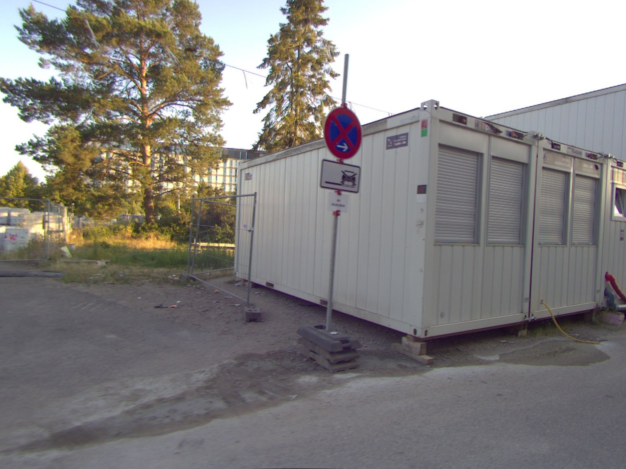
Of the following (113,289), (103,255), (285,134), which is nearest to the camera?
(285,134)

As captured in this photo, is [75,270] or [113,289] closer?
[113,289]

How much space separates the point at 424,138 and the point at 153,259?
10.2 meters

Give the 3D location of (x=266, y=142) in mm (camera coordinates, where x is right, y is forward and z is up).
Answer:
(-866, 7080, 1629)

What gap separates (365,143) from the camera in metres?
4.77

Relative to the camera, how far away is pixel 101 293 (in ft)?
23.6

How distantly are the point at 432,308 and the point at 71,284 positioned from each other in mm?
7143

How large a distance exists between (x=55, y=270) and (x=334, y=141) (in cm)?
836

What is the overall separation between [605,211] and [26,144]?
23980mm

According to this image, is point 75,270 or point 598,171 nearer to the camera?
point 598,171

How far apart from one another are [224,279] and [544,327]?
20.5 ft

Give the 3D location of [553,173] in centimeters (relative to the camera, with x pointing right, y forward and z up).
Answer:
(399, 657, 97)

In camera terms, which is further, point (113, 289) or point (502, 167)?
point (113, 289)

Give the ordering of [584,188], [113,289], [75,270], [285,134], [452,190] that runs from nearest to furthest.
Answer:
[285,134] < [452,190] < [584,188] < [113,289] < [75,270]

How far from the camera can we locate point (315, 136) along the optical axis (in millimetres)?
4339

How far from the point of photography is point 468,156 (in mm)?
5275

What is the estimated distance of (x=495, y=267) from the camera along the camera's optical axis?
5.68 m

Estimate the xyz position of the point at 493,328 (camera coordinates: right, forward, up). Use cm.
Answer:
(272, 589, -136)

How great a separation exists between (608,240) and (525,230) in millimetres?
2956

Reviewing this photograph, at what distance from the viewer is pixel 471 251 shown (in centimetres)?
536

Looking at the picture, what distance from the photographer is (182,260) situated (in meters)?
11.7

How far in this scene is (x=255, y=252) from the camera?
24.0 ft

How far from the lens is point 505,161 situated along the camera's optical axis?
223 inches
